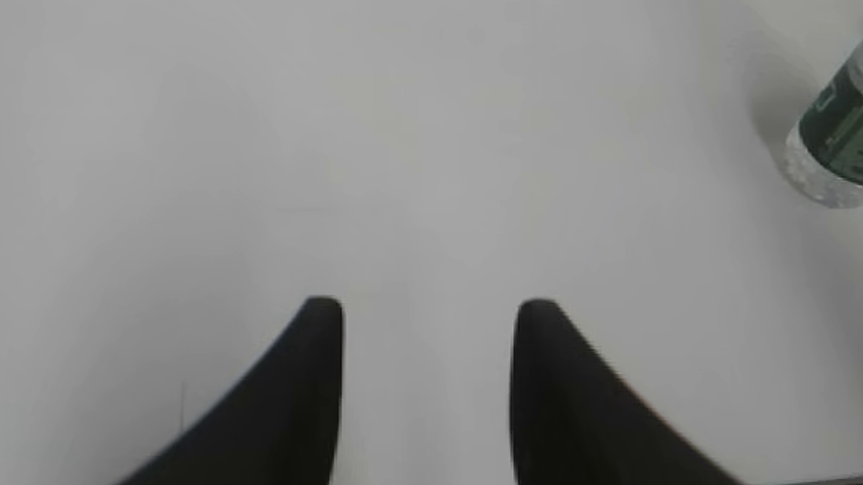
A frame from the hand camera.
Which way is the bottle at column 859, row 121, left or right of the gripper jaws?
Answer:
Right
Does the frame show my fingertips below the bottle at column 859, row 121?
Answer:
Yes
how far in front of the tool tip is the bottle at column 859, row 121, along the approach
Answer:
About 27.0 cm
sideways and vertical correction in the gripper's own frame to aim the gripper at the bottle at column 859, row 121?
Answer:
22.0 cm to the right; 6.2 cm down
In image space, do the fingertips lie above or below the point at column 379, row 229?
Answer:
Below
